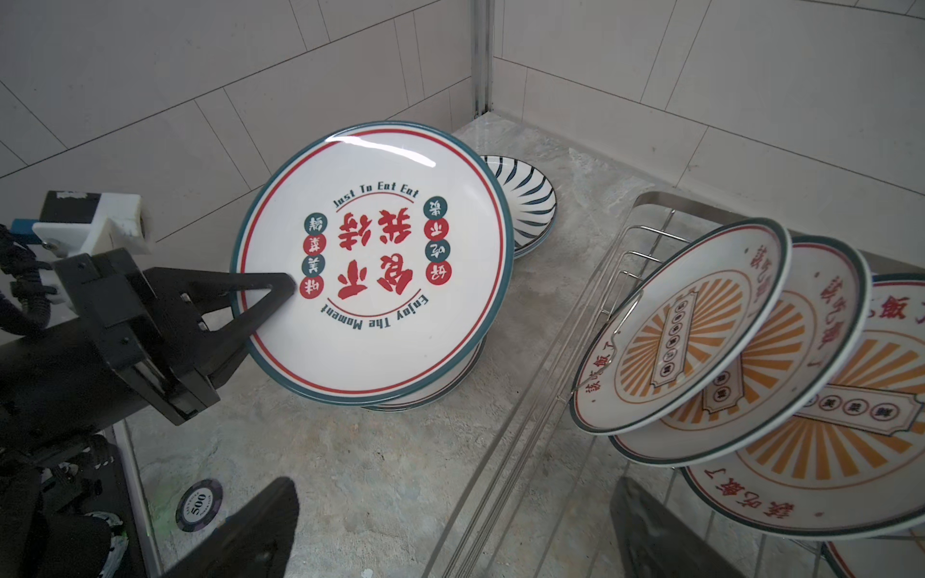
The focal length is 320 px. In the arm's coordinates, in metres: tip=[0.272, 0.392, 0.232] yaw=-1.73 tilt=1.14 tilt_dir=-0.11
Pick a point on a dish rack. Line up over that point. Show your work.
Dish rack: at (473, 548)
Spot straight below the gripper: (470, 553)
Error right in the image: about 0.003 m
Error up in the image: about 0.002 m
Image right, in the arm's axes = (cos(yaw), sin(yaw)) = (cos(-1.73), sin(-1.73)) = (-0.159, -0.987)
Image up, in the arm's axes = (-sin(yaw), cos(yaw)) = (0.987, -0.159)
Move = error right * image right + error up * image up = 0.003 * (-0.159, -0.987) + 0.002 * (0.987, -0.159) = (0.001, -0.003) m
New position = tip + move = (0.272, 0.392) + (0.001, -0.003) = (0.273, 0.389) m
Length of the move = sqrt(0.001^2 + (-0.003)^2) = 0.003 m
Already lined up (within 0.02 m)? 0.003 < 0.02, so yes
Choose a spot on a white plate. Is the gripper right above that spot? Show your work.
White plate: at (380, 217)
Spot straight below the gripper: (470, 553)
Error right in the image: about -0.050 m
Error up in the image: about 0.187 m
Image right, in the arm's axes = (cos(yaw), sin(yaw)) = (cos(-1.73), sin(-1.73)) = (-0.159, -0.987)
Image up, in the arm's axes = (-sin(yaw), cos(yaw)) = (0.987, -0.159)
Move = error right * image right + error up * image up = -0.050 * (-0.159, -0.987) + 0.187 * (0.987, -0.159) = (0.193, 0.020) m
New position = tip + move = (0.272, 0.392) + (0.193, 0.020) = (0.465, 0.412) m
Length of the move = sqrt(0.193^2 + 0.020^2) = 0.194 m
Lined up (within 0.02 m)? 0.194 >= 0.02, so no
